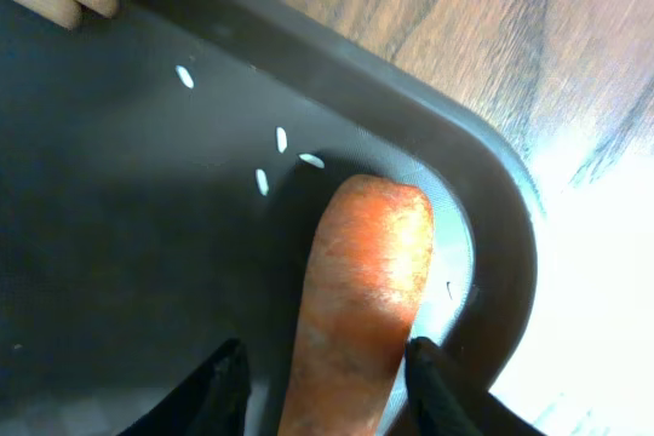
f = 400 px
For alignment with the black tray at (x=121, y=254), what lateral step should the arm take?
5.8 cm left
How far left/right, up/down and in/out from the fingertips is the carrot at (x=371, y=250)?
1.1 cm right, 2.7 cm up, 0.6 cm forward
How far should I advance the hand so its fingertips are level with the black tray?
about 2.6 cm
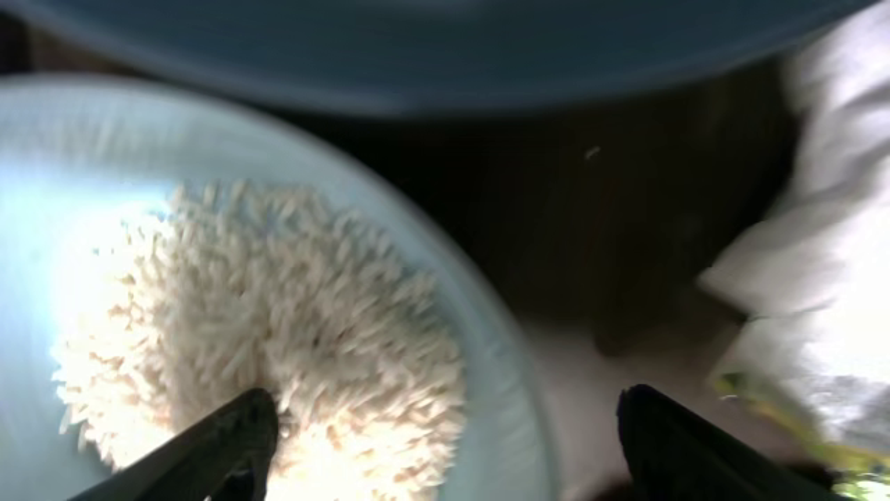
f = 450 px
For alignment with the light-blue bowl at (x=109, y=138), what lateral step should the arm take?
6.3 cm left
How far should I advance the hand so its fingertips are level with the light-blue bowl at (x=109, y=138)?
about 1.4 cm
